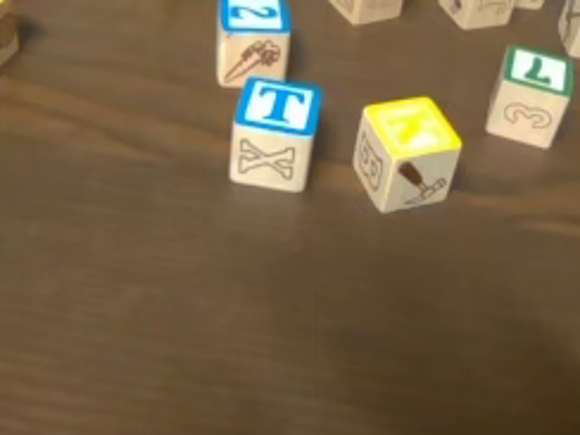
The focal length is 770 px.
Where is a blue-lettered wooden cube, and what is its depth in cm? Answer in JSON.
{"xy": [274, 110], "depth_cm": 28.6}
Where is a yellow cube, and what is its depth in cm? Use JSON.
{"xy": [407, 136], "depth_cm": 28.6}
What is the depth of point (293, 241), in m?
0.279
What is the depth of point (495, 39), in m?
0.400
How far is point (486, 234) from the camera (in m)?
0.295
